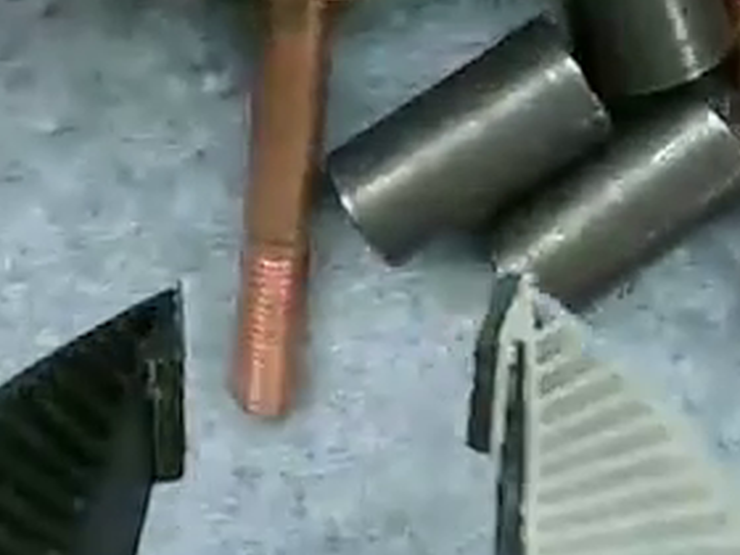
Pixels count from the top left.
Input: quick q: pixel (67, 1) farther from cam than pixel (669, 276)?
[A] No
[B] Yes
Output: [A]
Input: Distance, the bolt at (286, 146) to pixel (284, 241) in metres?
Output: 0.013 metres
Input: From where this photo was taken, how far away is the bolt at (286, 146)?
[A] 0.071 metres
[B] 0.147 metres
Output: [B]
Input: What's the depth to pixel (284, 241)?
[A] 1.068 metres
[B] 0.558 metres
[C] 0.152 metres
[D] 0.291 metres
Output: [C]
